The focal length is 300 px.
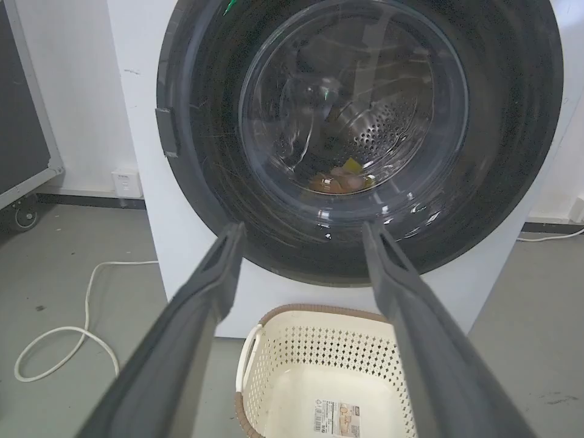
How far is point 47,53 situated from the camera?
90.6cm

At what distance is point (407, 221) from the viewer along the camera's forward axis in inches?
17.54

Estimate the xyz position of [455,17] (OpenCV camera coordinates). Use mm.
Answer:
(182, -226, 310)

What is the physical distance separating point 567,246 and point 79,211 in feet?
6.010

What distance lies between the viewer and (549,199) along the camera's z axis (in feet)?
3.295

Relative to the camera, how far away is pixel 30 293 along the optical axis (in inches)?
31.27

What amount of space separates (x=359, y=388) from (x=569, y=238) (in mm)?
1061

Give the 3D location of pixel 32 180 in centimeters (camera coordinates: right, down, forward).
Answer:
(-85.0, -12.5, 98.2)

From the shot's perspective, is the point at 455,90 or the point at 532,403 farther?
the point at 532,403

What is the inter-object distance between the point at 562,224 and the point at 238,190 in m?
1.245

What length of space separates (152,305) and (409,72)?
0.755m

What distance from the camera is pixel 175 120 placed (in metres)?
0.384

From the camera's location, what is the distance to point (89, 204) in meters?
1.184

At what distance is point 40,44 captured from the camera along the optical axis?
2.926 feet

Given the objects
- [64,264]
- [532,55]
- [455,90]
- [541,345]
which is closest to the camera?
[532,55]

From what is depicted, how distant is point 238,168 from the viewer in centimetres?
44.0

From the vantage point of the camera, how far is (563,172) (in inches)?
37.48

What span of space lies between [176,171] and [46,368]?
0.541 metres

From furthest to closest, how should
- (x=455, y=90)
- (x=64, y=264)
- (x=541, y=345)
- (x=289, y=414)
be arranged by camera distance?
(x=64, y=264) > (x=541, y=345) > (x=289, y=414) > (x=455, y=90)

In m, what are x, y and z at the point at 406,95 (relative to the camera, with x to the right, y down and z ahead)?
(0.161, -0.174, 0.405)

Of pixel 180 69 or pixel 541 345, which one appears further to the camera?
pixel 541 345

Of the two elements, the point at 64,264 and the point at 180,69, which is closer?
the point at 180,69

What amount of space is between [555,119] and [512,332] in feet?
1.961
